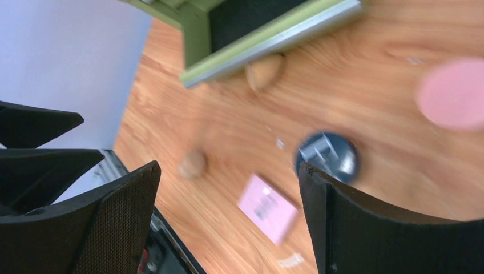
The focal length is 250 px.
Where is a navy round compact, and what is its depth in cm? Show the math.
Pixel: (326, 157)
Endpoints: (297, 151), (357, 161)
Span in pixels = √((357 − 297)² + (161 − 151)²) = 61 px
Real span ≈ 5.9 cm
Distance from the camera = focal length × real span / span in pixels = 250 × 5.9 / 61 = 24.2 cm
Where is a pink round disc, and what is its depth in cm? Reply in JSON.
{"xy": [454, 94], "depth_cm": 18.7}
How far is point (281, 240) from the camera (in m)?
0.29
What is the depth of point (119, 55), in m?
0.62
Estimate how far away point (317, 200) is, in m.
0.12
